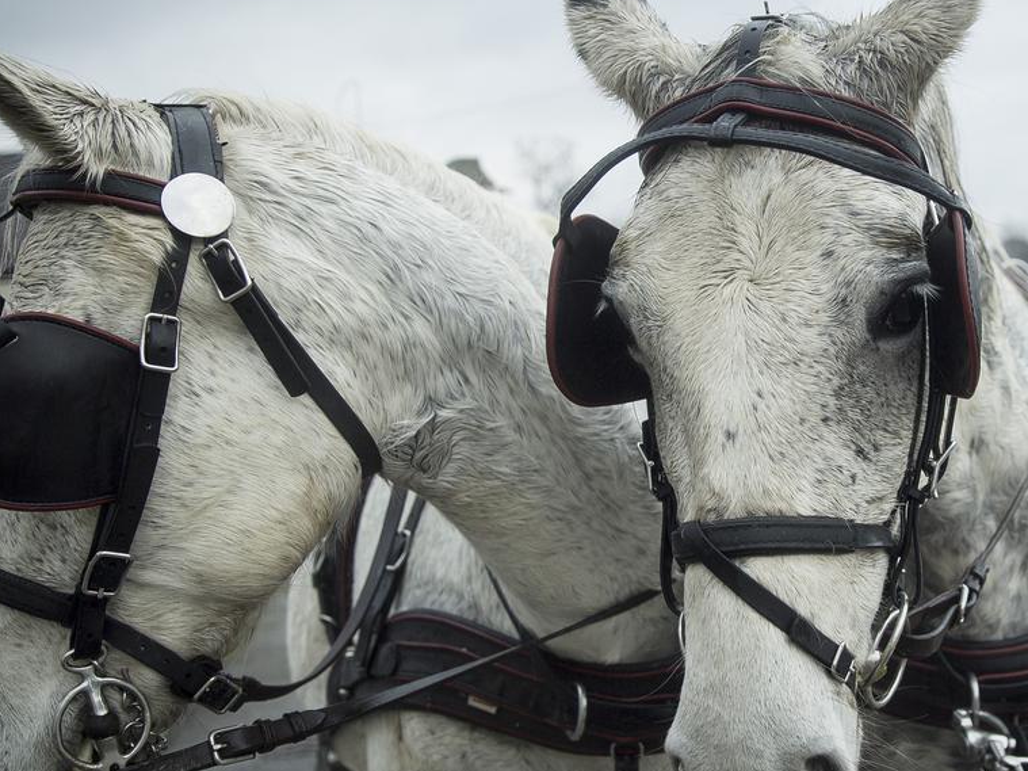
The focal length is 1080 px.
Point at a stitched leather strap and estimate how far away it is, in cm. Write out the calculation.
Position in the image: (768, 140)
Edge pixels: (592, 165), (963, 205)
Size in pixels = √((963 − 592)² + (205 − 165)²) = 373 px
Real size ≈ 24.3 cm
Depth = focal length × real size ÷ size in pixels = 1080 × 24.3 ÷ 373 = 70.4 cm
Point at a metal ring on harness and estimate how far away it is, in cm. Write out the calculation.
Position in the image: (99, 706)
Edge pixels: (71, 653), (121, 760)
Size in pixels = √((121 − 71)² + (760 − 653)²) = 118 px
Real size ≈ 8.3 cm
Depth = focal length × real size ÷ size in pixels = 1080 × 8.3 ÷ 118 = 76.0 cm
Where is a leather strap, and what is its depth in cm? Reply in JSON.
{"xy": [324, 718], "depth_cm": 96.1}
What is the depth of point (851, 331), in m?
0.681
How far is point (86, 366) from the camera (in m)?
0.728
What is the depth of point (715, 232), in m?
0.700
